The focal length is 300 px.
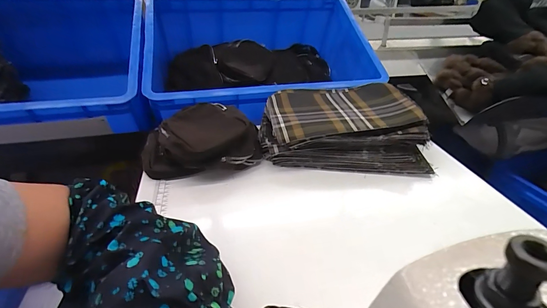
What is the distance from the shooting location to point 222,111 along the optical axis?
0.532 m

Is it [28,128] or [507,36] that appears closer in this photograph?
[28,128]

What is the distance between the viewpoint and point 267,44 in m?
0.899

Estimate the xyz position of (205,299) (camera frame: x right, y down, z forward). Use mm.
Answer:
(-51, 111, 225)

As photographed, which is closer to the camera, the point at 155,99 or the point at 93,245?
the point at 93,245

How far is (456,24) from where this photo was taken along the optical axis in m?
1.093

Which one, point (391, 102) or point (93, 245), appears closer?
point (93, 245)

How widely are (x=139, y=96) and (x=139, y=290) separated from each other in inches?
17.74

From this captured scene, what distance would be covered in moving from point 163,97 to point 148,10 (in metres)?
0.246

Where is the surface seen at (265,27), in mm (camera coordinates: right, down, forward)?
(-22, -365, 855)

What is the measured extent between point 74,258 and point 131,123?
0.404 metres

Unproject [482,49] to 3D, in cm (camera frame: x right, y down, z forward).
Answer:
(72.8, -36.4, 103.1)

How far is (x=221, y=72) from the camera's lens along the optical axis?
742 mm

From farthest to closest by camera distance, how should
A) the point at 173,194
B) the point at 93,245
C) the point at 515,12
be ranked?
the point at 515,12 → the point at 173,194 → the point at 93,245

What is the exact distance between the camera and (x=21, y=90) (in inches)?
28.17

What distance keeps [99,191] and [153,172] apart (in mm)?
147

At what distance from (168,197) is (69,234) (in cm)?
16.0

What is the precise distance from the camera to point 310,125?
49.4 cm

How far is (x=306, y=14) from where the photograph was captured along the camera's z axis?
2.797ft

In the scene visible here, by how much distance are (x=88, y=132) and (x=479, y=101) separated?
40.05 inches

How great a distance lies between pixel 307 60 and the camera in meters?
0.857

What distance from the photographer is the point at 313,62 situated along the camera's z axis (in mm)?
868

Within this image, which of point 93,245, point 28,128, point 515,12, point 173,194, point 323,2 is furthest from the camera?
point 515,12
